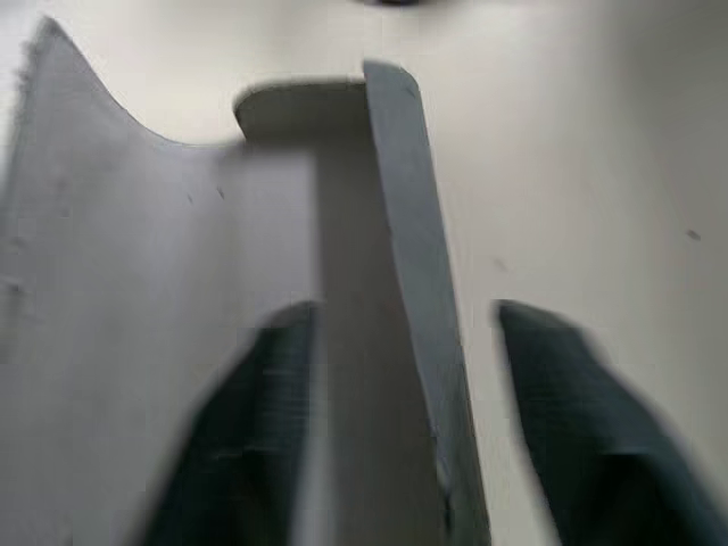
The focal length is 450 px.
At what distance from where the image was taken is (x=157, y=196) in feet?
0.484

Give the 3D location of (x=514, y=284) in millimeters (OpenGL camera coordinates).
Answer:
(43, -3, -129)

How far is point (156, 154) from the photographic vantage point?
15.4 cm

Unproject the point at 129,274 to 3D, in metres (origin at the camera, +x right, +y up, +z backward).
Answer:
(-0.071, 0.000, -0.134)

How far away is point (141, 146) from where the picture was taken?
6.03 inches

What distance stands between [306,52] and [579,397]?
156mm

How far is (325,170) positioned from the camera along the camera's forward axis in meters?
0.149

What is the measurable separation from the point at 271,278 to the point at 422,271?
2.12 inches

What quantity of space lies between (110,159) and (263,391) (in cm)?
11.2

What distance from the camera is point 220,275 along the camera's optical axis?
13.6cm

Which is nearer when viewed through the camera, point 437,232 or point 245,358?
point 245,358

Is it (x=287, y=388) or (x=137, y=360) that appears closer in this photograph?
(x=287, y=388)

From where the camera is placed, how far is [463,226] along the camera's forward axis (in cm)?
13.8

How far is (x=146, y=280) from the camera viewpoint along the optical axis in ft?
0.441

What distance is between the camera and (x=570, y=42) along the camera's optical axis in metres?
0.168

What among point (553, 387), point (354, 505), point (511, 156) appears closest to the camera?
point (553, 387)

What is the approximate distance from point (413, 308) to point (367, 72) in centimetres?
7.2

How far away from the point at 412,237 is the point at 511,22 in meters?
0.122

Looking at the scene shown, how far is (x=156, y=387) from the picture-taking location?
0.120m

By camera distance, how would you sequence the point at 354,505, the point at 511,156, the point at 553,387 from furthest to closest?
1. the point at 511,156
2. the point at 354,505
3. the point at 553,387

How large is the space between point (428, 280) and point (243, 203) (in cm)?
7.5

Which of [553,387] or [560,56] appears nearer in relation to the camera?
[553,387]

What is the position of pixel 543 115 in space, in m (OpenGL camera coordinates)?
(0.062, 0.055, -0.155)
